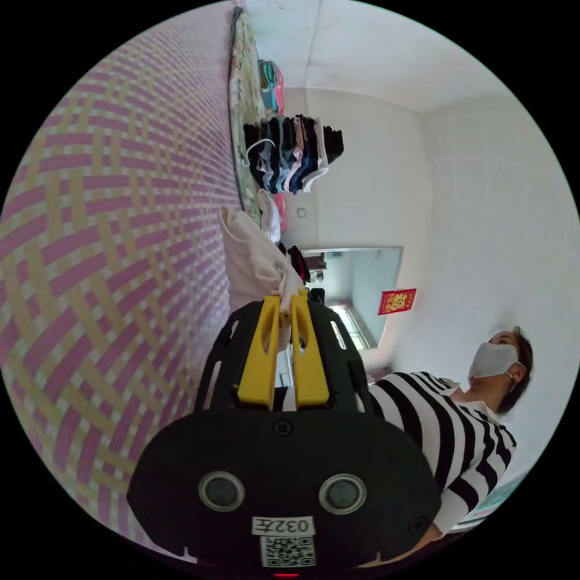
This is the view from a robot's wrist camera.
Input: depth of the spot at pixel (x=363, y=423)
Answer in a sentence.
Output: The spot at pixel (x=363, y=423) has a depth from the camera of 4.6 cm.
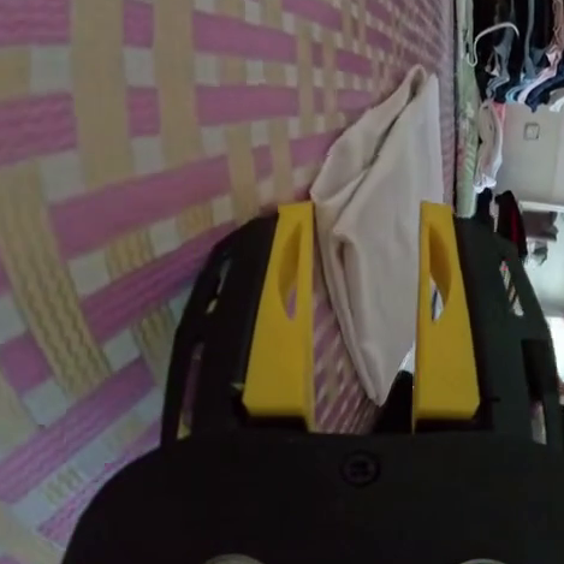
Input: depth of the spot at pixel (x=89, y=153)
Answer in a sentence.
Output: The spot at pixel (x=89, y=153) has a depth from the camera of 8.2 cm.
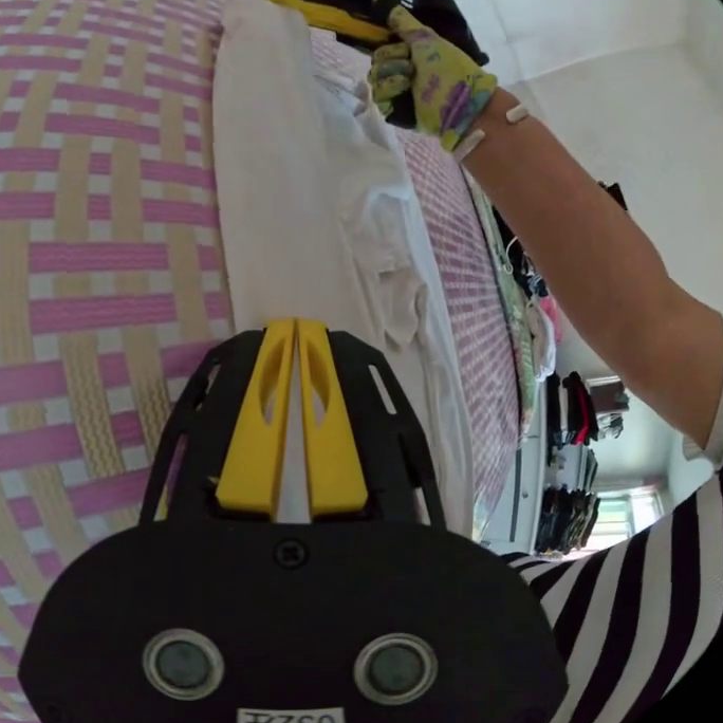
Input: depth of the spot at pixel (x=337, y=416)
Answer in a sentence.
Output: The spot at pixel (x=337, y=416) has a depth from the camera of 8.3 cm.
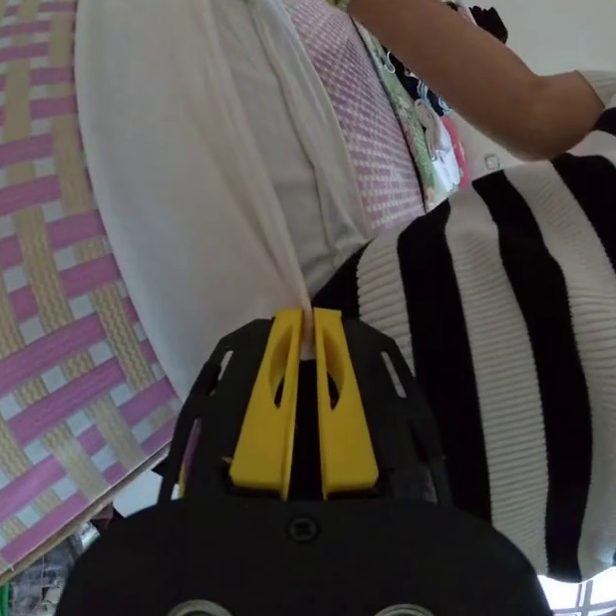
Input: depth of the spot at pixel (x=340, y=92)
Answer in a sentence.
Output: The spot at pixel (x=340, y=92) has a depth from the camera of 47.1 cm.
